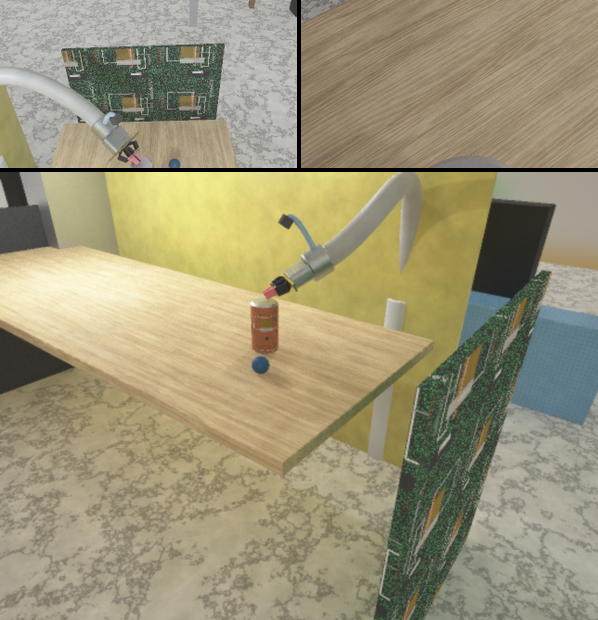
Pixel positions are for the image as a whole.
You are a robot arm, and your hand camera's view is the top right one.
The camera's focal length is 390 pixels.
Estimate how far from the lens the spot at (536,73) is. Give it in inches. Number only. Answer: 13.7
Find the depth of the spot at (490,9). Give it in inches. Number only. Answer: 16.1
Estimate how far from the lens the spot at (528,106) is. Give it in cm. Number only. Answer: 33.0
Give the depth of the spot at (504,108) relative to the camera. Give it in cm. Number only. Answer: 33.2
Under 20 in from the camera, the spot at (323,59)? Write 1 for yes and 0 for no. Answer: 1
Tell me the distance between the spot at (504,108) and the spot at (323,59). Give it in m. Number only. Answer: 0.186
